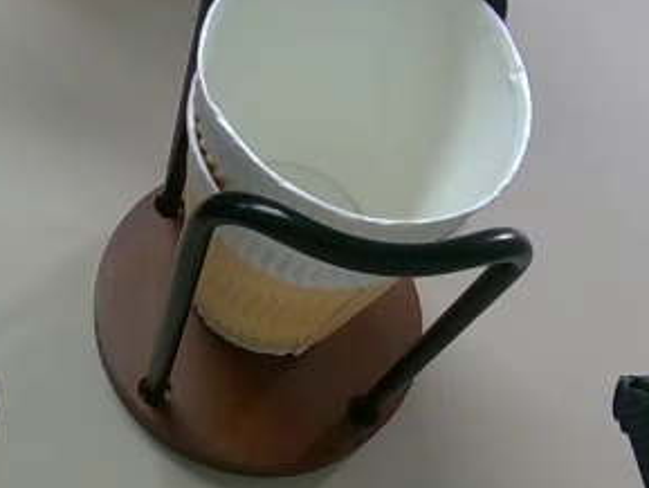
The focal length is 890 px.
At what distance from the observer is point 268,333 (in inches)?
9.65

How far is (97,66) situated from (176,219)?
0.232ft

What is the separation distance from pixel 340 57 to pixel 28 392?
0.130 meters

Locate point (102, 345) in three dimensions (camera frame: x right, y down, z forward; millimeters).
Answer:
(-66, 30, 259)

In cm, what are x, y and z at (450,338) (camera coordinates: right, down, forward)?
(3.0, 2.3, 21.9)

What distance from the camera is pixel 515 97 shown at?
0.207 meters

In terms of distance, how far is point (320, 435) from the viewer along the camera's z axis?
26.5 centimetres

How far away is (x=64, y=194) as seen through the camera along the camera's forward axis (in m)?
0.287

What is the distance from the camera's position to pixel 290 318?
22.8 cm

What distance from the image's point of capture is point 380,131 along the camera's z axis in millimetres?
251

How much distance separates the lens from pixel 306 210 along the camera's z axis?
0.175m

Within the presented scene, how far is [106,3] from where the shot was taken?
12.94 inches

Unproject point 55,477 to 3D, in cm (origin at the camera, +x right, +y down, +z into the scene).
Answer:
(-7.7, 6.7, 24.5)

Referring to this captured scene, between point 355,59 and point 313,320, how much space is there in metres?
0.068

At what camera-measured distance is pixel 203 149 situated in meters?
0.193
